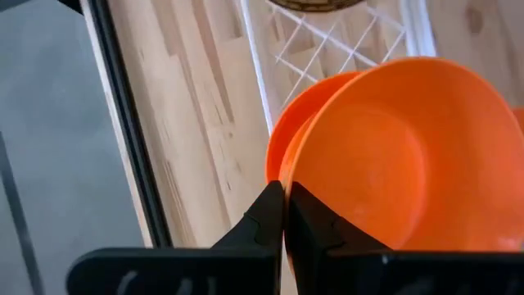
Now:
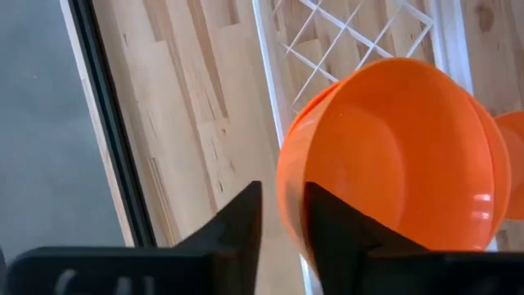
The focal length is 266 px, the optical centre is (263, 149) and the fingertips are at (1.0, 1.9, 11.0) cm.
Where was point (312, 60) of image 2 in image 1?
[300, 67]
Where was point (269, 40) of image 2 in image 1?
[261, 52]
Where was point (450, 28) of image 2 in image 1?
[421, 33]
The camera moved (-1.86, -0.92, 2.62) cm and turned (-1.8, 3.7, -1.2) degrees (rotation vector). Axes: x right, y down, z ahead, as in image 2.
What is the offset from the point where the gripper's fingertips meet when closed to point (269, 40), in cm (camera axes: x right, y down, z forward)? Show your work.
In image 1: (261, 52)
Lens distortion: small
Without the rotation = (261, 52) rotated by (1.8, -3.7, 1.2) degrees = (246, 42)
Shift in x = 246 - 269 = -23 px
Pixels from centre = 246 - 263 = -17 px
Depth = (focal length * move right - pixels from centre * move ahead) / shift = (266 * (-1.86) - (-17) * 2.62) / (-23) = (-494.76 - (-44.54)) / (-23) = -450.22 / (-23) = 19.6 cm
Right of the camera = (x - centre x) * depth / focal length = (269 - 263) * 19.6 / 266 = 0.4 cm
Down from the camera = (y - centre y) * depth / focal length = (40 - 149) * 19.6 / 266 = -8.0 cm
From the fingertips = (right, down, depth) - fingertips = (0.4, -8.0, 19.6) - (1.0, 1.9, 11.0) = (-0.6, -9.9, 8.6) cm
Between the fingers? no
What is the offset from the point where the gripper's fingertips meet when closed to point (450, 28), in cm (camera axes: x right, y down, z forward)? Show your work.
In image 1: (421, 33)
Lens distortion: small
Without the rotation = (421, 33) rotated by (1.8, -3.7, 1.2) degrees = (403, 30)
Shift in x = 403 - 450 = -47 px
Pixels from centre = 403 - 263 = 140 px
Depth = (focal length * move right - pixels from centre * move ahead) / shift = (266 * (-1.86) - 140 * 2.62) / (-47) = (-494.76 - 366.8) / (-47) = -861.56 / (-47) = 18.3 cm
Right of the camera: about 13.1 cm
Down from the camera: about -8.5 cm
From the fingertips = (right, down, depth) - fingertips = (13.1, -8.5, 18.3) - (1.0, 1.9, 11.0) = (12.1, -10.4, 7.3) cm
Between the fingers? no
